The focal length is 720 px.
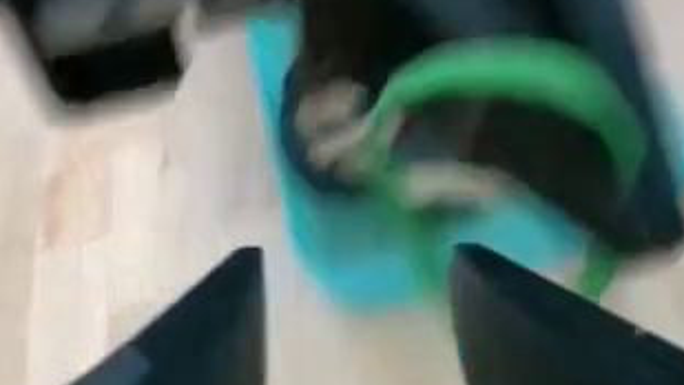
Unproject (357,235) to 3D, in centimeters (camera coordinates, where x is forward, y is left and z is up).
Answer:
(38.5, -0.7, -2.2)

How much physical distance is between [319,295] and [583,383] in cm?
30.7

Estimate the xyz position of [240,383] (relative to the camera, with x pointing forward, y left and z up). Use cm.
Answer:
(8.0, 1.1, -2.1)

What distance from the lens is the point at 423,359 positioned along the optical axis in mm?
350

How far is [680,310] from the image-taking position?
347mm

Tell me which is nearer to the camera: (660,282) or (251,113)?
(660,282)

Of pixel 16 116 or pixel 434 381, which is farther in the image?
pixel 16 116

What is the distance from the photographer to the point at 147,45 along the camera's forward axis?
6.20 inches

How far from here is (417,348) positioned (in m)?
0.353

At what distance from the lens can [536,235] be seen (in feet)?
1.120

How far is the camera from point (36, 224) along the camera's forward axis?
42.1 centimetres

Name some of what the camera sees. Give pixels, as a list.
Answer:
- green band (519,91)

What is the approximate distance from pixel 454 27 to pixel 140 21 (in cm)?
6.5

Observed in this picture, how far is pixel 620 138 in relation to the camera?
117mm

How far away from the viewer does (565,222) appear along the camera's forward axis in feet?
0.418

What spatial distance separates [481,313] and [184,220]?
1.089 feet

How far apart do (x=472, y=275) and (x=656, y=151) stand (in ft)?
0.141

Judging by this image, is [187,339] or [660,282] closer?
[187,339]
